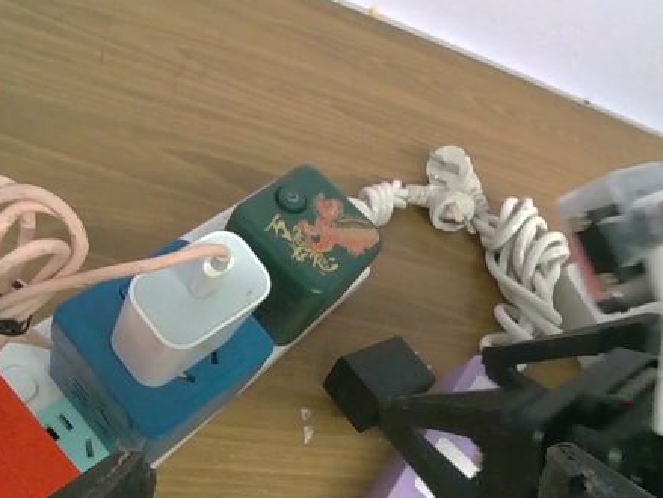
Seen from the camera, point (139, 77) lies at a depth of 38.7 centimetres.
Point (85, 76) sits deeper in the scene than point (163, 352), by 19.6 centimetres.
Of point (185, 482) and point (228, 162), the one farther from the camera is point (228, 162).
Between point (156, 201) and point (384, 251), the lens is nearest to point (156, 201).
